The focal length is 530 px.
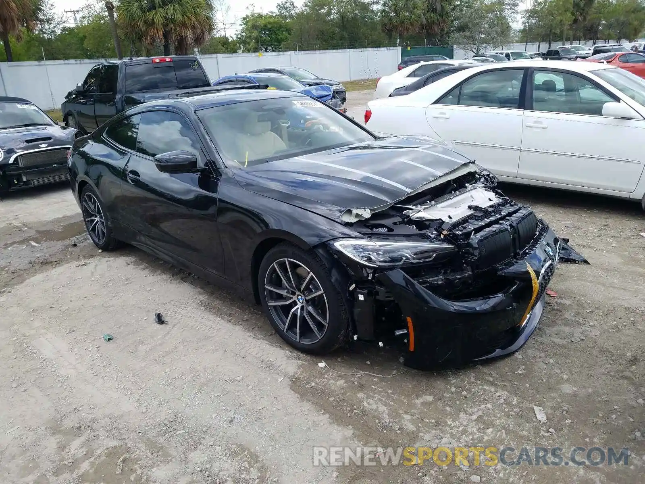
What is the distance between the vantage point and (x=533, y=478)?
2.48 metres

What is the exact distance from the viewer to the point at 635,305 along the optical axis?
3.97 metres

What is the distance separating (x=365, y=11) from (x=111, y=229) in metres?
51.8

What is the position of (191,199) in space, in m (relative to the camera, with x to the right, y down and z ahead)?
(-1.01, -0.33, 4.08)

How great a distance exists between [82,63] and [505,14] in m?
36.1

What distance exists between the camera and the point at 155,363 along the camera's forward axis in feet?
12.0

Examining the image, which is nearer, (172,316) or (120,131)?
(172,316)

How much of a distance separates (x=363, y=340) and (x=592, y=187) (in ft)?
13.1

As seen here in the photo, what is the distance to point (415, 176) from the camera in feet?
12.0

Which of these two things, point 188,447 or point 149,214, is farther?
point 149,214

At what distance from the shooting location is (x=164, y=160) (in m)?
3.82

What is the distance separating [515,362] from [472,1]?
1916 inches

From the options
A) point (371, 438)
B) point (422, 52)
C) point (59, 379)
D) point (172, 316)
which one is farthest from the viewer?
point (422, 52)

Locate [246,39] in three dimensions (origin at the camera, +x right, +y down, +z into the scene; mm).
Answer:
(-8826, -23606, 62031)

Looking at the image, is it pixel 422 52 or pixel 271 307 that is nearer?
pixel 271 307

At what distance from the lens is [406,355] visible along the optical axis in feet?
10.2

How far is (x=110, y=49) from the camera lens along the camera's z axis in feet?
118

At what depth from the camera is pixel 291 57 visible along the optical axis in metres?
33.8

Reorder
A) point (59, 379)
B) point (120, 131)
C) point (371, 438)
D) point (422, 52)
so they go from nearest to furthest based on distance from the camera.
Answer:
point (371, 438), point (59, 379), point (120, 131), point (422, 52)

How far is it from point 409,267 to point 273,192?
110 centimetres

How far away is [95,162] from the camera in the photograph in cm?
538

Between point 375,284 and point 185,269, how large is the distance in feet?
6.89

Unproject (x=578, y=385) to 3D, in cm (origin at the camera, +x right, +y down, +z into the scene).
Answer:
(149, 84, 310)
